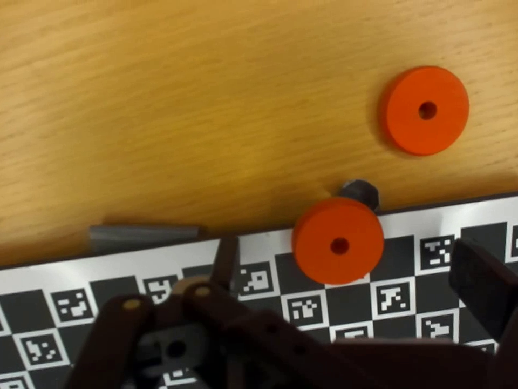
Operator: If the orange disc at column 425, row 103 were pushed sideways toward the image's nearest edge, would it go right or left?
(1) right
(2) left
Robot: (1)
Operator: Hit the orange disc at column 425, row 103 from its left side, as seen in the image: would it move toward the picture's middle?
(1) no
(2) yes
Robot: (1)
